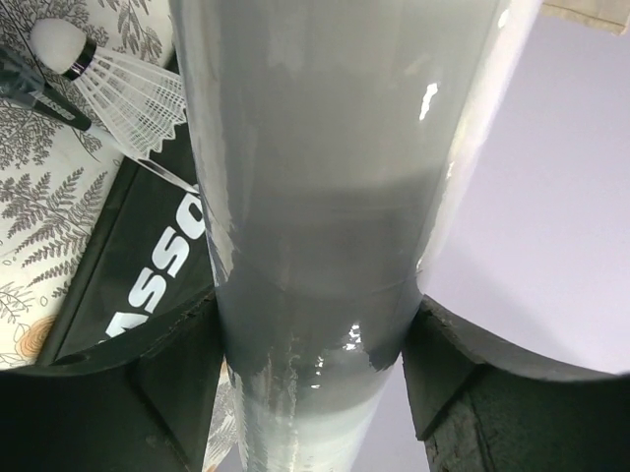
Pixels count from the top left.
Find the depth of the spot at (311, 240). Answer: ~7.9 cm.
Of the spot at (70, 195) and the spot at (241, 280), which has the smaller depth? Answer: The spot at (241, 280).
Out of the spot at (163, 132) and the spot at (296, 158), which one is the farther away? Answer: The spot at (163, 132).
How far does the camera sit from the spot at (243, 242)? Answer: ~8.6 cm.
